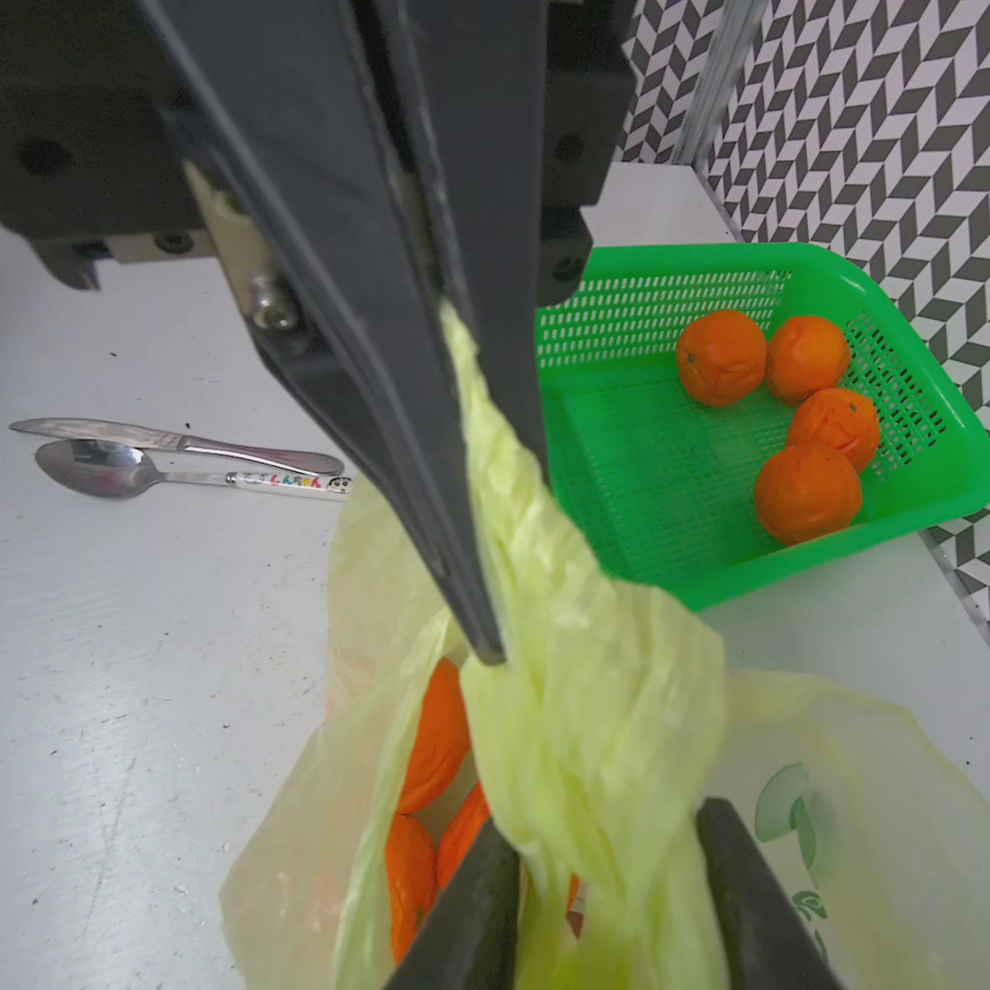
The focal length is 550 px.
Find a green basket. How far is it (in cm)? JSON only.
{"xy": [941, 385], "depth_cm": 46.0}
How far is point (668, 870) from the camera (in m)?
0.07
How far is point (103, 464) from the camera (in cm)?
34.9
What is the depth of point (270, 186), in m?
0.06
